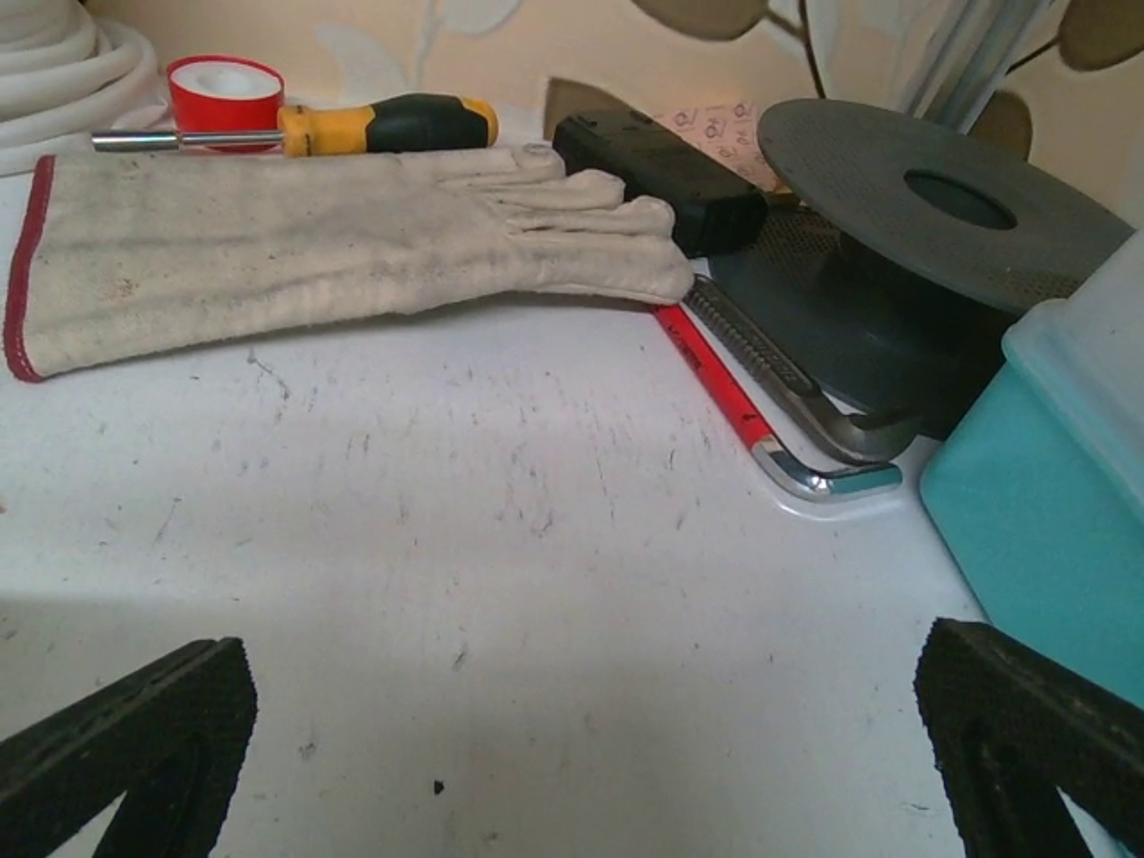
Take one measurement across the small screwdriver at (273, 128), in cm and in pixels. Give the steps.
Real size: about 17.4 cm
Opposite edges: (92, 137), (495, 118)
Apparent size = sqrt((495 - 92)^2 + (137 - 118)^2) = 403 px
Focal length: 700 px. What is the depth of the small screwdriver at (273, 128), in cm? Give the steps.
Depth = focal length * real size / apparent size = 700 * 17.4 / 403 = 30.2 cm
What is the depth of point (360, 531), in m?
0.201
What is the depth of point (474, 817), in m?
0.155
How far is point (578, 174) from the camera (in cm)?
32.6
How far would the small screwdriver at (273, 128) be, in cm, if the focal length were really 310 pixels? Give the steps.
Depth = focal length * real size / apparent size = 310 * 17.4 / 403 = 13.4 cm
